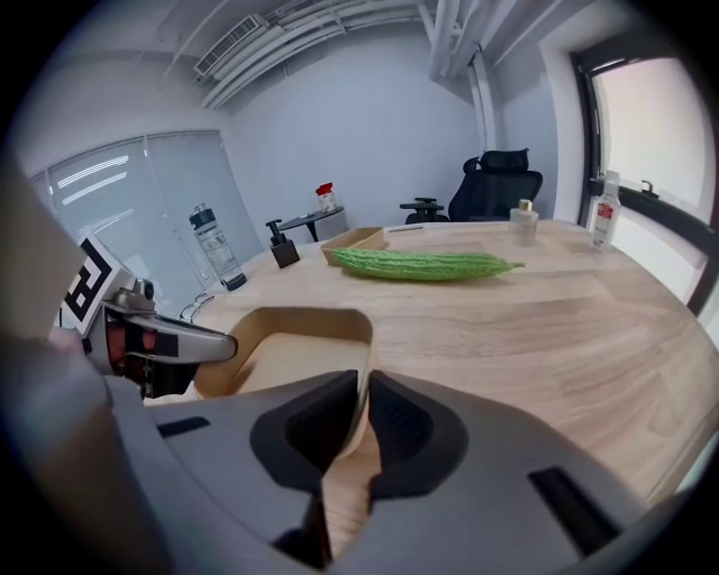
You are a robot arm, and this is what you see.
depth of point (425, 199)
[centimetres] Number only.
170.0
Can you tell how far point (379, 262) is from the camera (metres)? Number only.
0.280
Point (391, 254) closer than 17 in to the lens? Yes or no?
yes
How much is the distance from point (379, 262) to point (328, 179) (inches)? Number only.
78.1
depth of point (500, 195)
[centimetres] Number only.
76.3
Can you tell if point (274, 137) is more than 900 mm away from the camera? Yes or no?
yes
